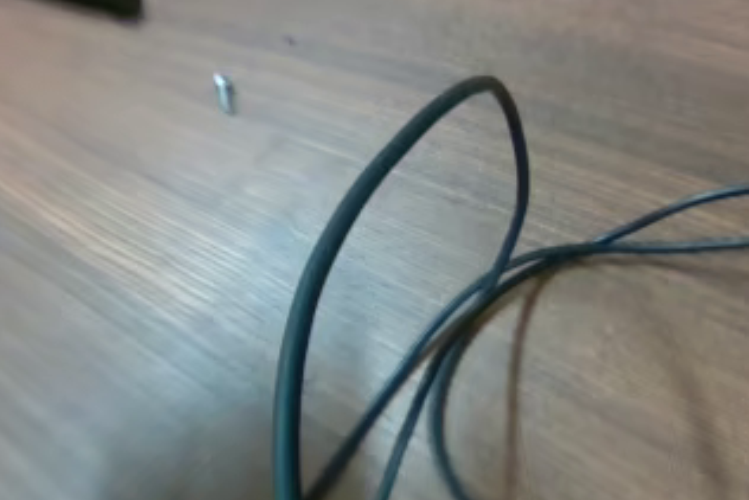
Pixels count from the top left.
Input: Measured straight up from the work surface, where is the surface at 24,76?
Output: About 0 millimeters.
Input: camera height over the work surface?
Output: About 236 millimeters.
